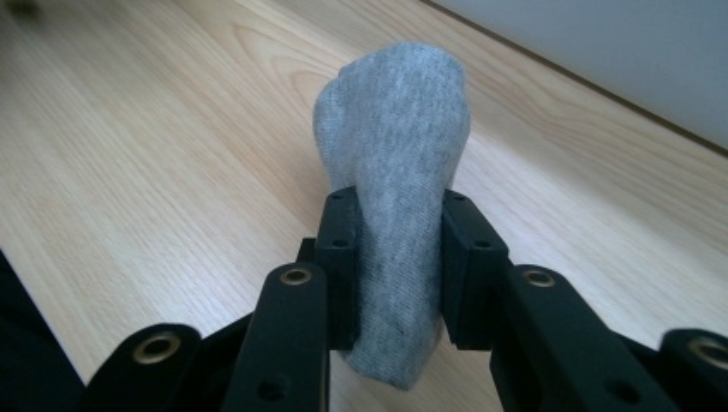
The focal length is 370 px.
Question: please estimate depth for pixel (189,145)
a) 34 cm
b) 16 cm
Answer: b) 16 cm

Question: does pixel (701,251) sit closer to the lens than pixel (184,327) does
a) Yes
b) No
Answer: b) No

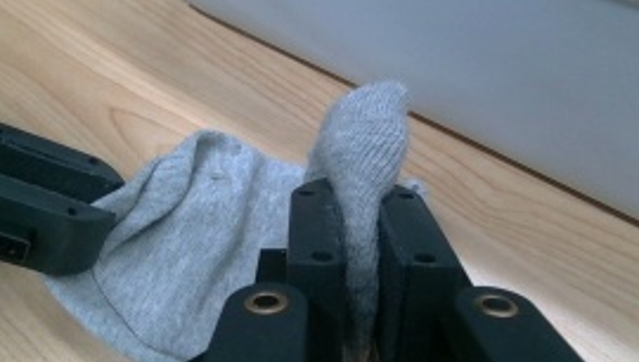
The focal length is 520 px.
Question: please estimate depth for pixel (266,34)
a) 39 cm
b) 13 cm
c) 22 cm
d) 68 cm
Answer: c) 22 cm

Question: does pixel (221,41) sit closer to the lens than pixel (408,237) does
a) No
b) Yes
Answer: a) No

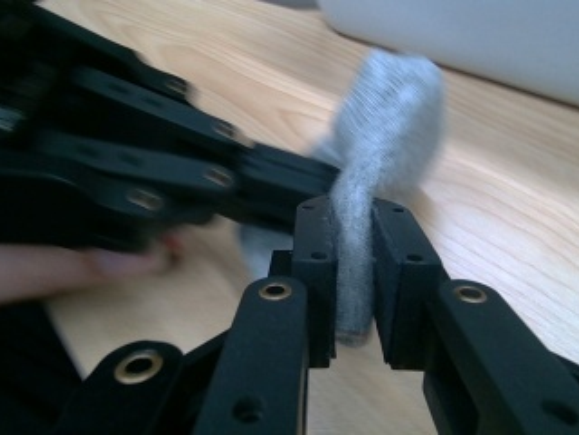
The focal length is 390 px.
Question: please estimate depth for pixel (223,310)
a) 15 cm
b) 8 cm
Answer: a) 15 cm

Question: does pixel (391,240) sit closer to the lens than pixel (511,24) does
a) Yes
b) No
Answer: a) Yes

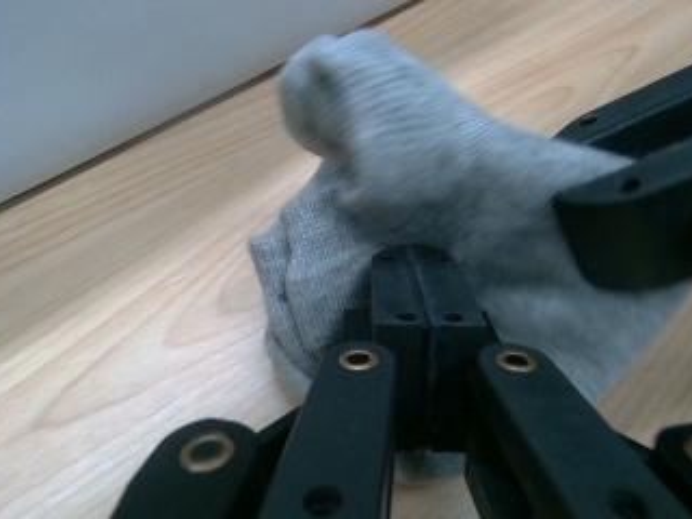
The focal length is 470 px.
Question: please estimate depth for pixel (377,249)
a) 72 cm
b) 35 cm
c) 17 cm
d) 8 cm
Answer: d) 8 cm

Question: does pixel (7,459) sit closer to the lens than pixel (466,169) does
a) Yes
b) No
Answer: b) No

